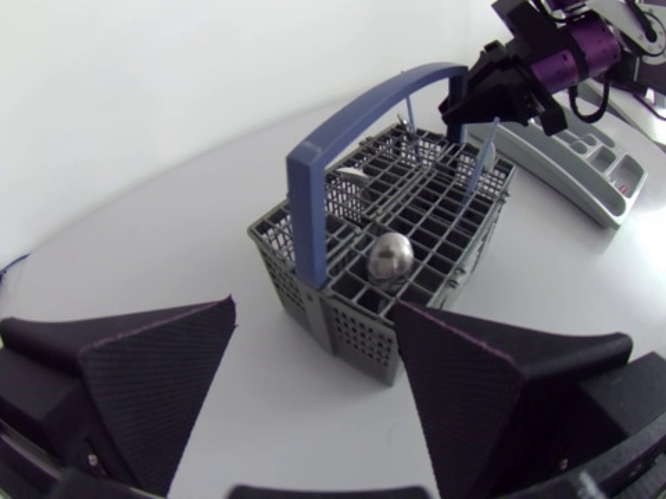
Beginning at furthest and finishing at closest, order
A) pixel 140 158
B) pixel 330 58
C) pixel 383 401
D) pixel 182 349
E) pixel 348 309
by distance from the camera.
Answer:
pixel 330 58 > pixel 140 158 > pixel 383 401 > pixel 348 309 > pixel 182 349

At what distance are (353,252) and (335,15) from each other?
1.870ft

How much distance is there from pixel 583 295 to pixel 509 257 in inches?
4.43

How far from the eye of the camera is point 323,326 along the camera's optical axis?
0.241m

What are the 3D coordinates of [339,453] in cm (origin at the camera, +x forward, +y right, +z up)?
(22.5, 0.6, -17.3)

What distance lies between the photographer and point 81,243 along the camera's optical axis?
426 millimetres

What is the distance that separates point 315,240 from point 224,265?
230mm

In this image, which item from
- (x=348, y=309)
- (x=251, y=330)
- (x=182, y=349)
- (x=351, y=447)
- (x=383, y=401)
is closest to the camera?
(x=182, y=349)

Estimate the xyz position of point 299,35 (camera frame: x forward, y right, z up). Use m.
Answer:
(0.520, -0.067, 0.426)

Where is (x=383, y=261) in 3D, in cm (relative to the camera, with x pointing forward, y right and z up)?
(21.2, 3.4, -0.8)

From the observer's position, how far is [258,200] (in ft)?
1.472

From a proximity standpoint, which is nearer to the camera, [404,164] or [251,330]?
[404,164]

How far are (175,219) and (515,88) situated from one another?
0.470 metres

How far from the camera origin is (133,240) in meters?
0.417

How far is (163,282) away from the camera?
362mm

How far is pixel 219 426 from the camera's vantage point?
24.4cm

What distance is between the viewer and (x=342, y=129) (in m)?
0.157

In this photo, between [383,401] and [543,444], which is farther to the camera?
[383,401]

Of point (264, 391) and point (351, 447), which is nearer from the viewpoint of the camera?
point (351, 447)

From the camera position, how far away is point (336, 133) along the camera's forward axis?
0.156 m

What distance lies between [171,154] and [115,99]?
6.40 inches

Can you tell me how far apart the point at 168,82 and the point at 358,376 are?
54.3 cm

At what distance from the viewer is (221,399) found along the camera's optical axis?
10.33 inches
